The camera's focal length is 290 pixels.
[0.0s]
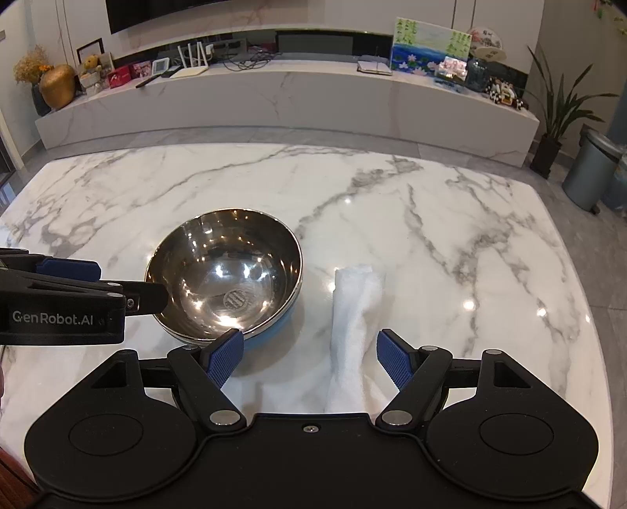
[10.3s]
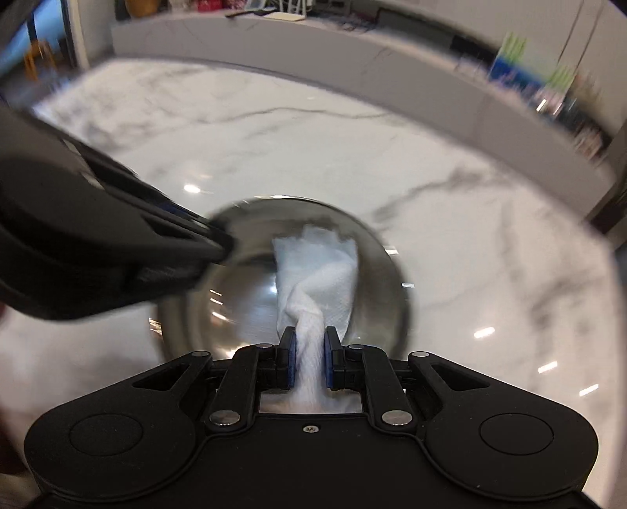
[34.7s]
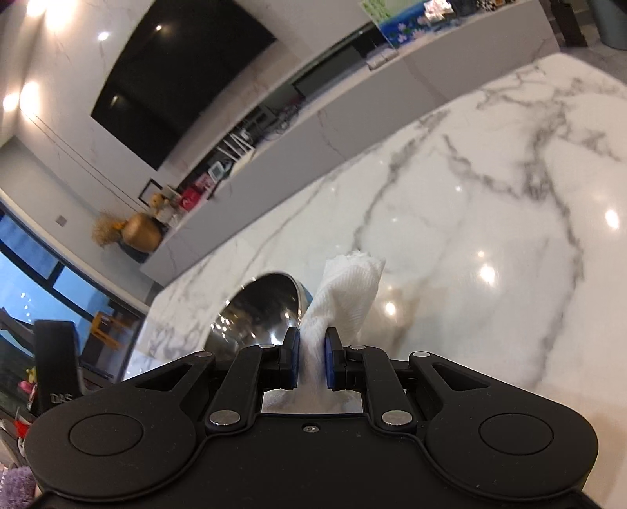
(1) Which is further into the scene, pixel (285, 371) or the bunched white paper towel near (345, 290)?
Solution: The bunched white paper towel near (345, 290).
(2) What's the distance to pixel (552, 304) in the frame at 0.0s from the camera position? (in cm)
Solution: Approx. 27.5 centimeters.
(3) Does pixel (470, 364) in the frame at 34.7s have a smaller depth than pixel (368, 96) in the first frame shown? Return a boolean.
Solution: True
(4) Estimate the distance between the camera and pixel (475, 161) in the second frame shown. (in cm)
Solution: Approx. 36.3 centimeters.
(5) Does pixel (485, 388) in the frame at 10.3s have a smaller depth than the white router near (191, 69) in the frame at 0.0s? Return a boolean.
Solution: True
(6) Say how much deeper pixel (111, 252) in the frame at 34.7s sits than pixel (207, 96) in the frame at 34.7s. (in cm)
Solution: Approx. 93.0 centimeters.
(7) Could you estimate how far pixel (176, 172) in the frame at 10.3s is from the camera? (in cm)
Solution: Approx. 27.6 centimeters.
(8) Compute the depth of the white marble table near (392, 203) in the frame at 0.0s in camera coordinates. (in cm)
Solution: Approx. 37.6 centimeters.
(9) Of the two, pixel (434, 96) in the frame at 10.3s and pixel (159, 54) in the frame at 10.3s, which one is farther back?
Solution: Pixel (159, 54) in the frame at 10.3s.
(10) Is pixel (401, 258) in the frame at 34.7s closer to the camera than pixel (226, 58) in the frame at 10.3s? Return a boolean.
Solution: True
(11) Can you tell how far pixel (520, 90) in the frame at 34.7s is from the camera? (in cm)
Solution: Approx. 26.0 centimeters.
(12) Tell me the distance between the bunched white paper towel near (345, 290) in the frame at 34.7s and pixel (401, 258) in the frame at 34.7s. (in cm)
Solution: Approx. 12.8 centimeters.
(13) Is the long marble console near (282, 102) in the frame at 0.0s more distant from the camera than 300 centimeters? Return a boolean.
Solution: False
